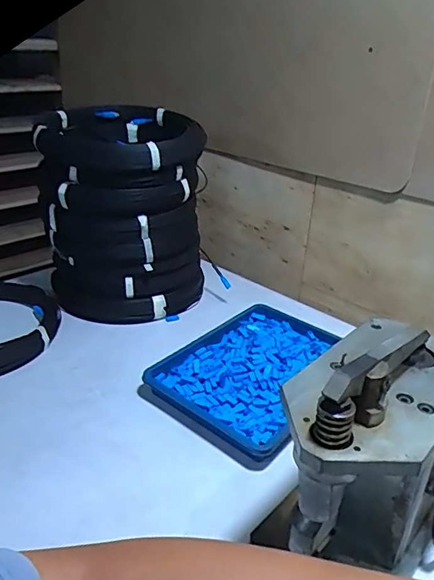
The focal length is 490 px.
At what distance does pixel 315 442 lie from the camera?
399 mm

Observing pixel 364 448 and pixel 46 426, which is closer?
pixel 364 448

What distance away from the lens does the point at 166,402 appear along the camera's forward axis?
2.418 feet

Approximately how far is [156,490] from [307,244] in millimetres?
676

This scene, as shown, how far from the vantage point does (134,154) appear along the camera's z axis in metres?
0.758

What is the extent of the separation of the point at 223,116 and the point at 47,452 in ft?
2.372

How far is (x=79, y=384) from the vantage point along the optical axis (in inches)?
30.45

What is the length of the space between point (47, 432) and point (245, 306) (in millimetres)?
423

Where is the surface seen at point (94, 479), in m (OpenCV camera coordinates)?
(-0.157, 0.241, 0.631)

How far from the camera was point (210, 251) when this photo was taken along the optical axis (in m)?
1.393

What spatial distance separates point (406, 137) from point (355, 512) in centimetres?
66.0

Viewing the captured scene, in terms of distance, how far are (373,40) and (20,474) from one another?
0.886 m

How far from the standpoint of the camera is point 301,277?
115.3cm

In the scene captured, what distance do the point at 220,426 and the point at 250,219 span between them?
2.161ft

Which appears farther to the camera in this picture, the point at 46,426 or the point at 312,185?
the point at 312,185

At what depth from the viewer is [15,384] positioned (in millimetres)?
762

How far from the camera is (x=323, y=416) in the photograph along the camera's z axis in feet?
1.283

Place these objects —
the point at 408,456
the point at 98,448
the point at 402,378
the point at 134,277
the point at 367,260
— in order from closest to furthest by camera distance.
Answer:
the point at 408,456, the point at 402,378, the point at 98,448, the point at 134,277, the point at 367,260

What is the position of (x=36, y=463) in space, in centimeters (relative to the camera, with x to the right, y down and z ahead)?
(-23.3, 22.3, 63.7)

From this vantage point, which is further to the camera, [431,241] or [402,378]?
[431,241]

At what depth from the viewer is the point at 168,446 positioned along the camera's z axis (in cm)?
66.8

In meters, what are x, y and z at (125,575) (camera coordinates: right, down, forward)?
(-0.053, 0.166, 0.287)

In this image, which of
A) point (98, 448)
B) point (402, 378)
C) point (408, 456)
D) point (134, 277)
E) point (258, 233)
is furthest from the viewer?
point (258, 233)
